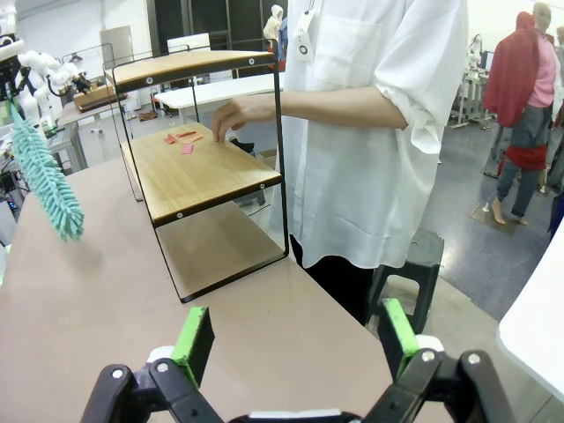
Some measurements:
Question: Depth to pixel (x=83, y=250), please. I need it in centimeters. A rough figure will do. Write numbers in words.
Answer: Sixty-one centimetres.

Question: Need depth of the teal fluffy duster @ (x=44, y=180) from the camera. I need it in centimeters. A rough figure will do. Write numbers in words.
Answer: Forty-eight centimetres.

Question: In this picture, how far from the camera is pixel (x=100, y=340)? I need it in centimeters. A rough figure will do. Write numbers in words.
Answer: Forty-two centimetres.

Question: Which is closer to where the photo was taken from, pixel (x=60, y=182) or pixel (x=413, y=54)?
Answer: Pixel (x=413, y=54).

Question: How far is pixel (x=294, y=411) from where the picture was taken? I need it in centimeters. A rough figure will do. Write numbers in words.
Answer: Thirty-three centimetres.

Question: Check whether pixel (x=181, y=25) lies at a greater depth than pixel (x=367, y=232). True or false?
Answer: True.

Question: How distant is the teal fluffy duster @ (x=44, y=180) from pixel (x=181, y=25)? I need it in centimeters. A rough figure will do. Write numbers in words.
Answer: Seven hundred fifty-seven centimetres.

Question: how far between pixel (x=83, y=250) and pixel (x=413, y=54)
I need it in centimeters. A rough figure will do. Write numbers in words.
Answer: Seventy-five centimetres.

